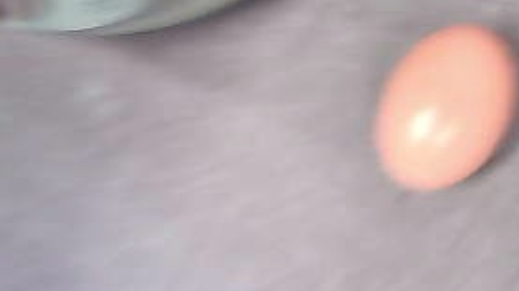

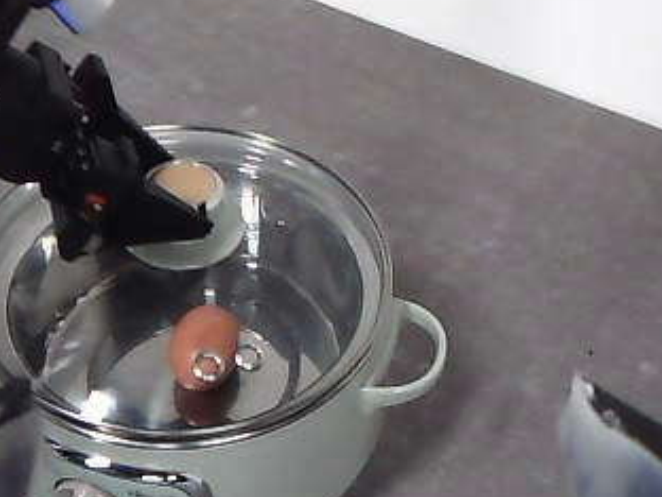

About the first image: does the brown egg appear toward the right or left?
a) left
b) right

b

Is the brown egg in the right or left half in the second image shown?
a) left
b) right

a

